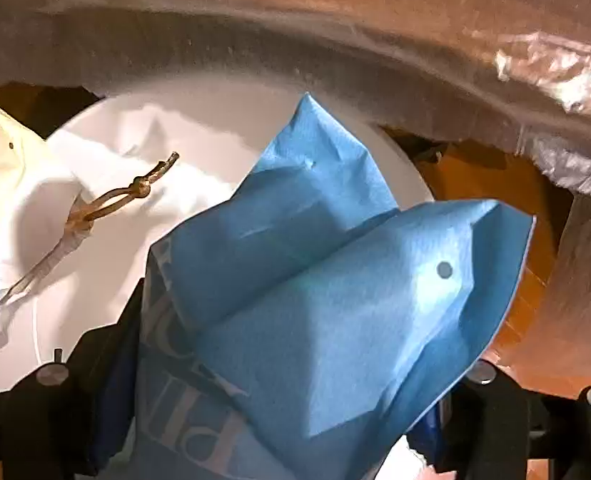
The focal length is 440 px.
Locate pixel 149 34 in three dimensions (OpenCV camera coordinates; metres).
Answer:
(-0.054, -0.075, 0.143)

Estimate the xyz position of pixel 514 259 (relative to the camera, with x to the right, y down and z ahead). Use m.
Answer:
(0.045, 0.005, 0.082)

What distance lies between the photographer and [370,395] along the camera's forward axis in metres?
0.076

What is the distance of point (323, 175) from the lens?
101 millimetres

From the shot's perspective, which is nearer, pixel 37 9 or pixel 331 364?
pixel 331 364

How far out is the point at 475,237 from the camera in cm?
8.6

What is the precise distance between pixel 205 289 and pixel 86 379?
3.1cm

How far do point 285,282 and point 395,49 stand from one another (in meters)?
0.073

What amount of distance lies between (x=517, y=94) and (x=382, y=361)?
0.262 ft

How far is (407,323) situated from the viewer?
77mm

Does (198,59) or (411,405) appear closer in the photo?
(411,405)

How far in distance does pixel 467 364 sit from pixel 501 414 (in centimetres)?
1.2

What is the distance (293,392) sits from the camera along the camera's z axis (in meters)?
0.075

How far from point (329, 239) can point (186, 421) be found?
0.047 meters

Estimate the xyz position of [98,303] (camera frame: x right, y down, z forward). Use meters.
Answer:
(-0.146, 0.051, 0.305)

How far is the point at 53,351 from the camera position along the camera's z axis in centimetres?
24.5

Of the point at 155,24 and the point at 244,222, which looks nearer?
the point at 244,222

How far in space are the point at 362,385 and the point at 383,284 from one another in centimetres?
1.8

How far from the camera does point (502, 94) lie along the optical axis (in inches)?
4.19

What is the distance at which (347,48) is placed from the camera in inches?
4.70

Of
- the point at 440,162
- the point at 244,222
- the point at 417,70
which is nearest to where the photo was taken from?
the point at 244,222

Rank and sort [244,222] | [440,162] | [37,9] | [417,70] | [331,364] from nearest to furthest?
[331,364] < [244,222] < [417,70] < [37,9] < [440,162]

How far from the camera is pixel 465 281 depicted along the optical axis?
0.083m
